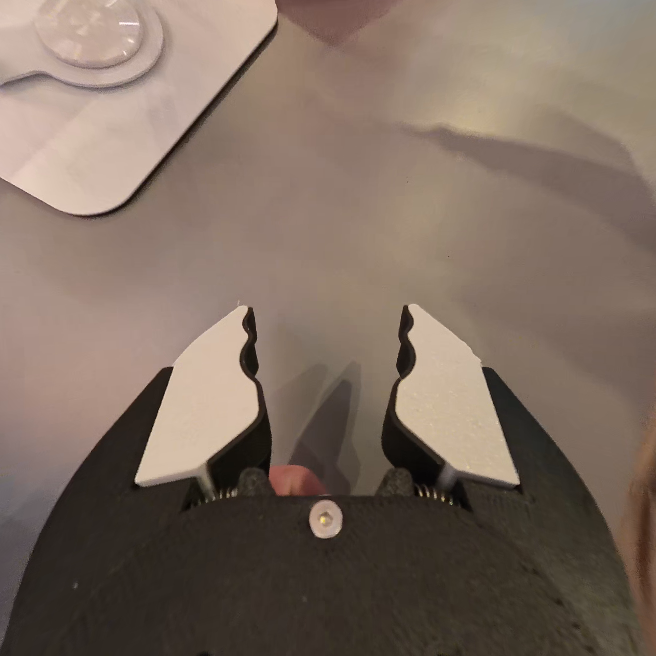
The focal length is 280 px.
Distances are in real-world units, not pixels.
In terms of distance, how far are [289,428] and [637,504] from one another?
230 millimetres

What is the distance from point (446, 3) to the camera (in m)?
0.24

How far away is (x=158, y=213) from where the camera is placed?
0.17 metres

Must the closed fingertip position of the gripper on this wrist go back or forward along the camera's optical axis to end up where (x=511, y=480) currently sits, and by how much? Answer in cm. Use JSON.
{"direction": "back", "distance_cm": 8.4}

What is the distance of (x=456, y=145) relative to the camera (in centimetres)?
21.2

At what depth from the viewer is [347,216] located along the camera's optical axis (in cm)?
19.0

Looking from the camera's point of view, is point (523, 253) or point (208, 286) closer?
point (208, 286)

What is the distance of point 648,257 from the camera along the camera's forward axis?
214 mm

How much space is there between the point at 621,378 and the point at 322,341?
0.21m

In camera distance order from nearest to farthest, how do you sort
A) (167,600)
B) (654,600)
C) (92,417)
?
(167,600)
(92,417)
(654,600)

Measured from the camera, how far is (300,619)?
39mm

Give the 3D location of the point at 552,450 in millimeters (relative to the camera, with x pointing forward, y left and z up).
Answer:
(64, -52, -28)

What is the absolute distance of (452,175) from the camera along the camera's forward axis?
20.7 centimetres

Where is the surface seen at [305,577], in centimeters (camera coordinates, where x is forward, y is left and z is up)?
(4.2, 0.3, -3.8)

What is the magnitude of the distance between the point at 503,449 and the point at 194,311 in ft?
0.53

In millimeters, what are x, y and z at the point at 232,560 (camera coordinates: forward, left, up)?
(44, 15, -37)

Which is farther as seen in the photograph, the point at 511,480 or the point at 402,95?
the point at 402,95

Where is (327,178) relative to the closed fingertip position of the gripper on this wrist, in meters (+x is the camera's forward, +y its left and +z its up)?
(0.051, 0.001, 0.094)

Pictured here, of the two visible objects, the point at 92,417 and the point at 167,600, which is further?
the point at 92,417

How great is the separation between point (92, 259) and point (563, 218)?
327mm

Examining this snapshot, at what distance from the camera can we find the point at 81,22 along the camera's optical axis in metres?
0.18

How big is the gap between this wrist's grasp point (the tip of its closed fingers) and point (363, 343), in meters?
0.04

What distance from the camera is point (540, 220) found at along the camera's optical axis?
20.9cm

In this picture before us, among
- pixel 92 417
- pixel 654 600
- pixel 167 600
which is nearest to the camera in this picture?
pixel 167 600

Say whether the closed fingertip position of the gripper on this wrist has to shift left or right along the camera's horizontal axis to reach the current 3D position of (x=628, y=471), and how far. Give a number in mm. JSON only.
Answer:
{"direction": "right", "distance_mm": 196}

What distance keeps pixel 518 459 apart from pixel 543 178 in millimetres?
247

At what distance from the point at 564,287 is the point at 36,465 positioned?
1.122ft
